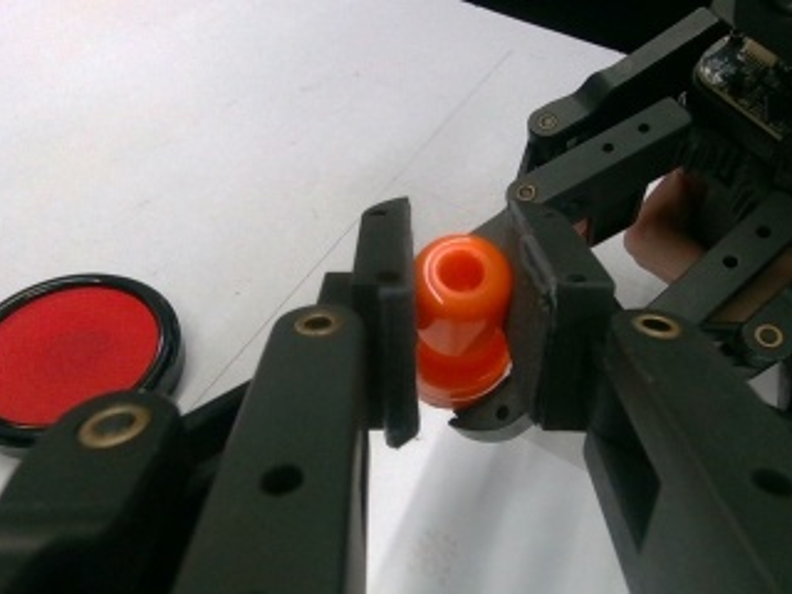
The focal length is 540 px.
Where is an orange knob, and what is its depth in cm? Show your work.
Location: (461, 271)
Opposite edges: (464, 236), (464, 407)
Size in the image = 407 − 236 = 171 px
Real size ≈ 3.4 cm
Depth = focal length × real size / size in the image = 540 × 3.4 / 171 = 10.7 cm
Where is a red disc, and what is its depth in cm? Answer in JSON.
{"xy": [68, 352], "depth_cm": 18.0}
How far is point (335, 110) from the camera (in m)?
0.315
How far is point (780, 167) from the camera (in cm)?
12.0
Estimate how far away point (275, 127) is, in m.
0.296
